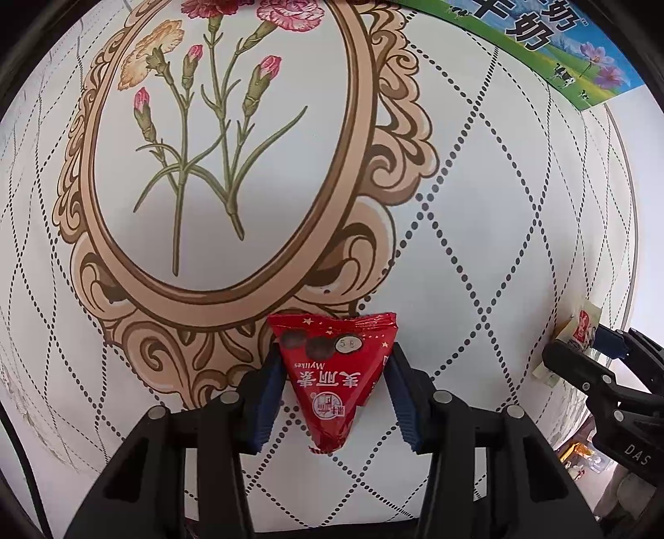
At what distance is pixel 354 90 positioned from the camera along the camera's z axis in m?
0.081

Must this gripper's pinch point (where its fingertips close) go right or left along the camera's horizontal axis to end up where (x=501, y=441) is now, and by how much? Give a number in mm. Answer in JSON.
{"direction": "right", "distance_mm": 52}

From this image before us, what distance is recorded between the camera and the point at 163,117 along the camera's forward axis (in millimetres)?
71

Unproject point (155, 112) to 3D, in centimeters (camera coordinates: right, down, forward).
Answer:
(-7.5, -7.1, 6.9)

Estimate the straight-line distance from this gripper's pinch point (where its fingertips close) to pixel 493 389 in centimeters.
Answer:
11.2

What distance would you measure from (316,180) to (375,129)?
1.31 inches

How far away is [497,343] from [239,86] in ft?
0.605

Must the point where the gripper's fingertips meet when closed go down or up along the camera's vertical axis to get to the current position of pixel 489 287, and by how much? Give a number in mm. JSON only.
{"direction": "up", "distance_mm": 32}

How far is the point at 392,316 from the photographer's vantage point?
10.5 centimetres

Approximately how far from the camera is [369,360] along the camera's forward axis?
97mm

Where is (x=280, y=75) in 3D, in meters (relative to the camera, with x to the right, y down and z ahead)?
(-0.021, -0.082, 0.075)

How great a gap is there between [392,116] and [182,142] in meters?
0.086

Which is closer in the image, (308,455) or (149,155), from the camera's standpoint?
(149,155)

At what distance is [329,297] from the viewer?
0.103 metres

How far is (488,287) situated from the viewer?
116 mm

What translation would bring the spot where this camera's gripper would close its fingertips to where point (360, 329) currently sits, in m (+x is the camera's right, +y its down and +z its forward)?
(0.011, -0.015, -0.027)

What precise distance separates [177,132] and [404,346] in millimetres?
139

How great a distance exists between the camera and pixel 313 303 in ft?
0.340

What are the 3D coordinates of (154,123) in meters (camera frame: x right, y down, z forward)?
(-0.075, -0.066, 0.070)

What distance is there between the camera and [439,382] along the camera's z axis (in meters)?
0.125

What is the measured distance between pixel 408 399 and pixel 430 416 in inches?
0.44

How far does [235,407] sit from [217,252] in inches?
2.45

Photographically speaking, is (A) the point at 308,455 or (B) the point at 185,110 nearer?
(B) the point at 185,110

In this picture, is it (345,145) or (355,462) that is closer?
(345,145)

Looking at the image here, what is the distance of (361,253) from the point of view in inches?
3.98
